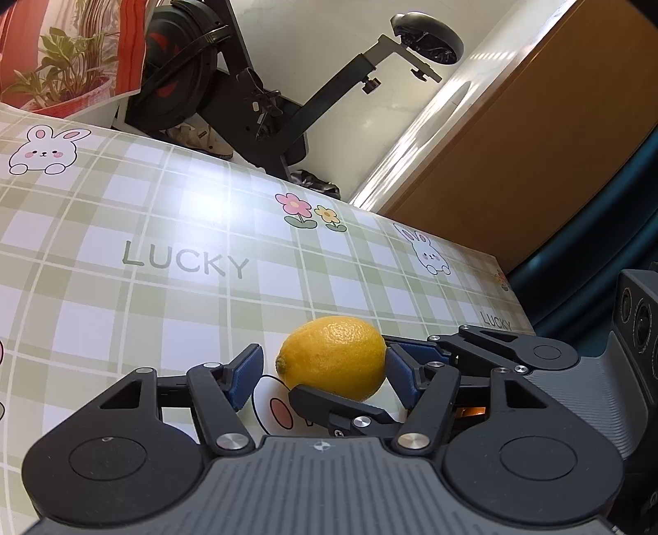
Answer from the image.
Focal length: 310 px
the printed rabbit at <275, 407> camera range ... 17 cm
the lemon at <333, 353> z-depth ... 14 cm
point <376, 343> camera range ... 15 cm
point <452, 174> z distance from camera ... 51 cm
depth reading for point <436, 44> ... 55 cm
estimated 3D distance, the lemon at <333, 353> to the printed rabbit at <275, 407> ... 5 cm
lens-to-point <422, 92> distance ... 90 cm
